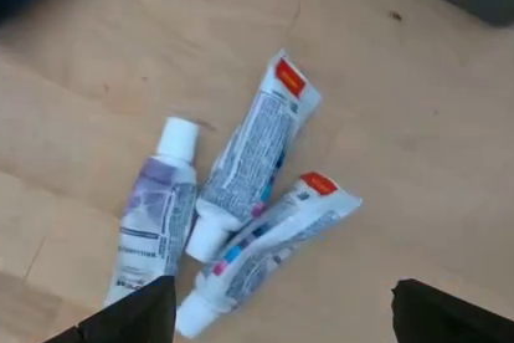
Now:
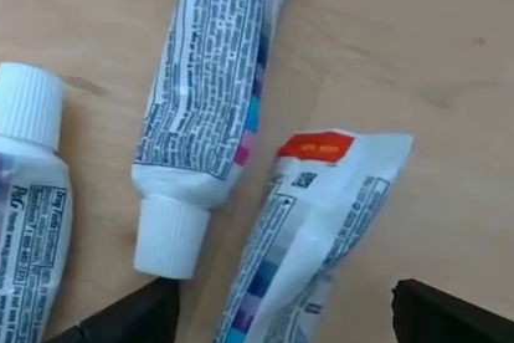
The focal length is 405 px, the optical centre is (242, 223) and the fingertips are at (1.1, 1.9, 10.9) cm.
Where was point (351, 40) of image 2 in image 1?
[356, 110]
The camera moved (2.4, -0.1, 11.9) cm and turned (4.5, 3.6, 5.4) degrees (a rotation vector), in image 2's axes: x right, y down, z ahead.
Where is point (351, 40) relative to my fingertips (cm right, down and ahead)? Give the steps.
In image 1: (356, 110)
Lens distortion: small
Corrected for the turn = (356, 110) rotated by (-4.5, -3.6, -5.4) degrees = (318, 136)
Disparity in y = 136 - 40 = 96 px
Pixels from centre = 136 - 223 = -87 px
Depth = (focal length * move down - pixels from centre * move ahead) / disparity = (405 * (-0.1) - (-87) * 11.9) / 96 = (-40.5 - (-1035.3)) / 96 = 994.8 / 96 = 10.4 cm
Right of the camera = (x - centre x) * depth / focal length = (351 - 242) * 10.4 / 405 = 2.8 cm
Down from the camera = (y - centre y) * depth / focal length = (40 - 223) * 10.4 / 405 = -4.7 cm
Offset = (right, down, depth) - fingertips = (2.8, -4.7, 10.4) - (1.1, 1.9, 10.9) = (1.7, -6.6, -0.5) cm
Between the fingers? no
